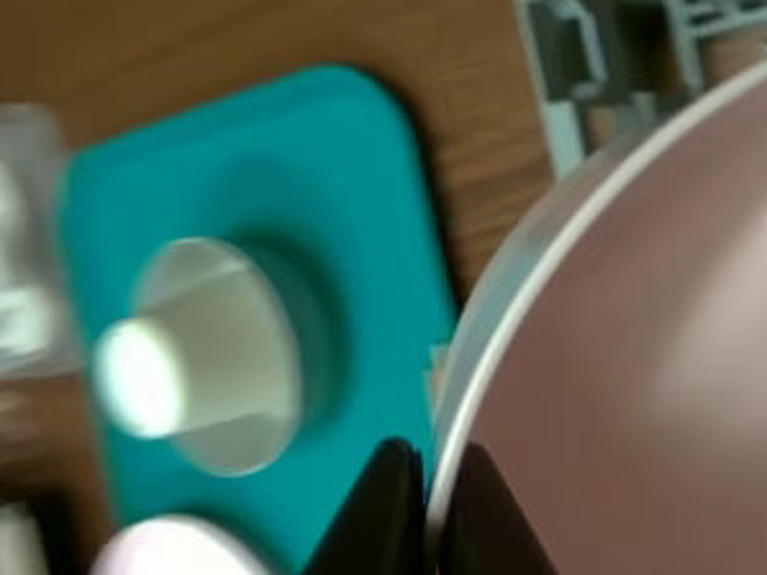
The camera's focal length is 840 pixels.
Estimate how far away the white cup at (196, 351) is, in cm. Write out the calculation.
Actual size: about 9.0 cm
Endpoints: (136, 309), (296, 420)
Size in the image = sqrt((296 - 136)^2 + (420 - 309)^2) = 195 px
Distance = focal length * actual size / size in the image = 840 * 9.0 / 195 = 38.8 cm
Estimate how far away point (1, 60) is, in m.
0.594
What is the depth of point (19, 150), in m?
0.575
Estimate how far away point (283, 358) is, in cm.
39.2
